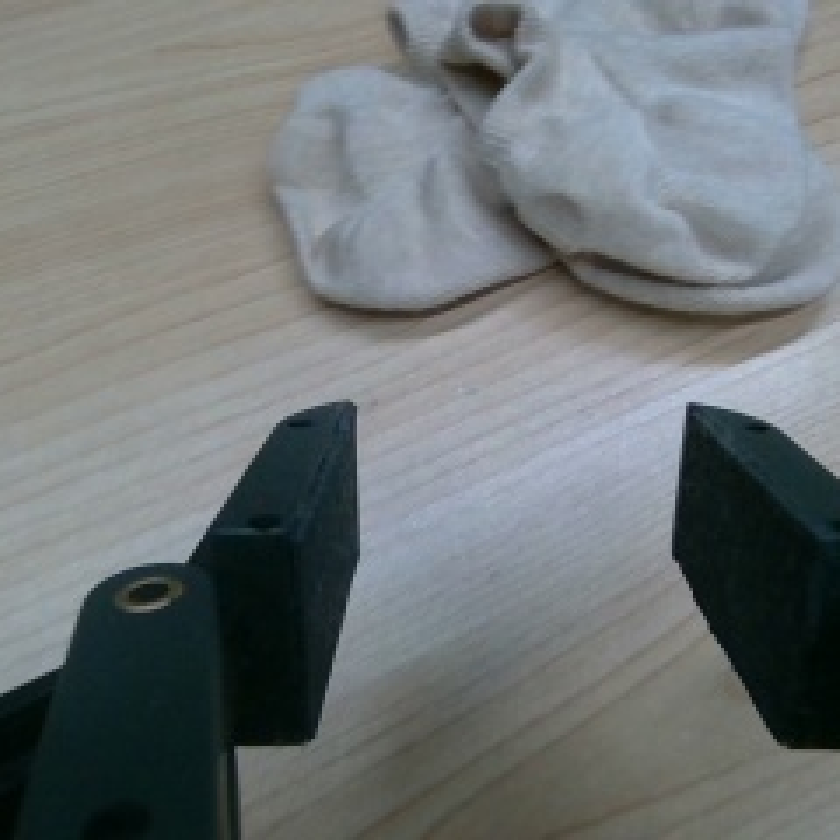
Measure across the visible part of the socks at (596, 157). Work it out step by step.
Physical size ≈ 12.8 cm
Endpoints: (271, 157), (813, 157)
Size in the image = 813 − 271 = 542 px
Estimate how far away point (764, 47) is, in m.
0.200
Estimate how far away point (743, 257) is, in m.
0.158
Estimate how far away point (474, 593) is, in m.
0.139
